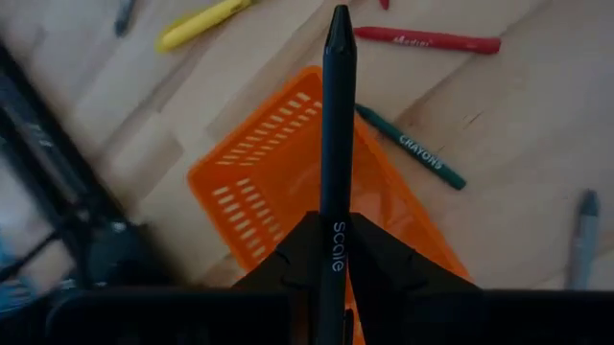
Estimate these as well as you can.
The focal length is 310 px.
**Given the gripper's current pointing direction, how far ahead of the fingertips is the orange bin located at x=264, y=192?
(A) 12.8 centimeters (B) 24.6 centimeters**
A

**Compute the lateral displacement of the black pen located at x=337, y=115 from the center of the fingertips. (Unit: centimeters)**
Left: 0.2 centimeters.

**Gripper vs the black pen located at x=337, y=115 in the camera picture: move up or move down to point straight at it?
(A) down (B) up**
B

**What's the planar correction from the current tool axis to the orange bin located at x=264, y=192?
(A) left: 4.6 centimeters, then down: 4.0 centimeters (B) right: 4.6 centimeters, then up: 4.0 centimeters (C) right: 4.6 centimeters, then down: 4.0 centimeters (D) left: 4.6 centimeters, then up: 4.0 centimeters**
A

